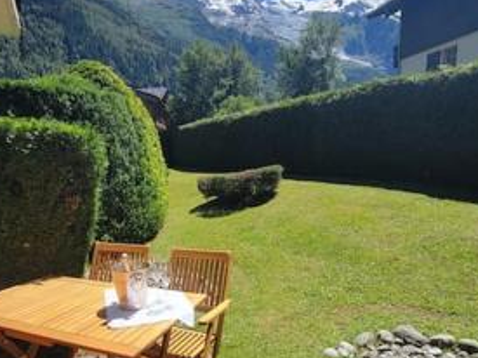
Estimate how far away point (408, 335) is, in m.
4.27
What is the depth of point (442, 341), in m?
4.11
